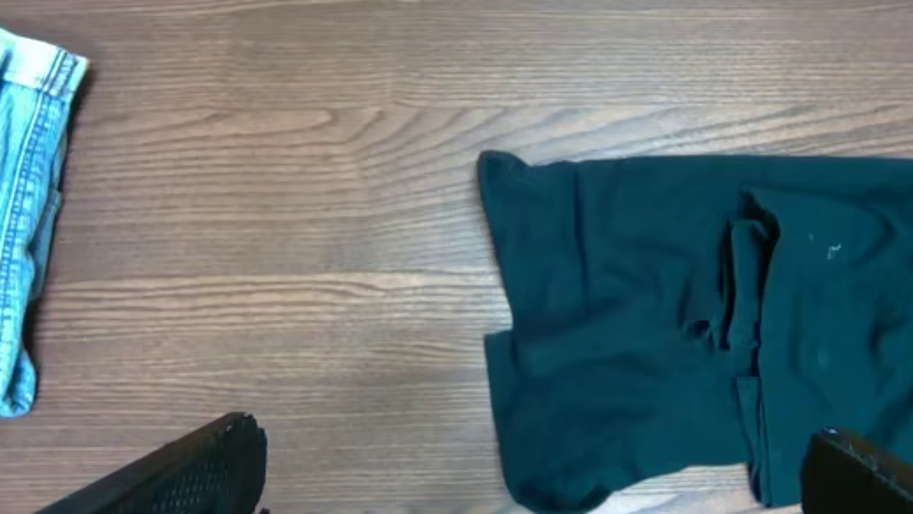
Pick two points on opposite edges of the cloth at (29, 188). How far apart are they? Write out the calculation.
Real size ≈ 24.5 cm
Edge pixels: (29, 39), (29, 409)
Size in pixels = 409 - 39 = 370 px
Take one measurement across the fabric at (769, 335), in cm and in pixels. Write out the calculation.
Real size ≈ 25.0 cm
Edge pixels: (758, 157), (781, 504)
Size in pixels = √((781 - 758)² + (504 - 157)²) = 348 px
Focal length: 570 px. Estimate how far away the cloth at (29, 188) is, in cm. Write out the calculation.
Depth = focal length · real size / size in pixels = 570 · 24.5 / 370 = 37.7 cm
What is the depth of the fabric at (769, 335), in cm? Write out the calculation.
Depth = focal length · real size / size in pixels = 570 · 25.0 / 348 = 40.9 cm
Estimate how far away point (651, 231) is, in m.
0.418
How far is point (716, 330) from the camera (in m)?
0.411
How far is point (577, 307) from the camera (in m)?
0.408
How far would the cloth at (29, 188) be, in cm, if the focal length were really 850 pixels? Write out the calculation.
Depth = focal length · real size / size in pixels = 850 · 24.5 / 370 = 56.3 cm
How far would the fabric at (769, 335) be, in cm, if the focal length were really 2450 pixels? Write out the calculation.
Depth = focal length · real size / size in pixels = 2450 · 25.0 / 348 = 176.0 cm
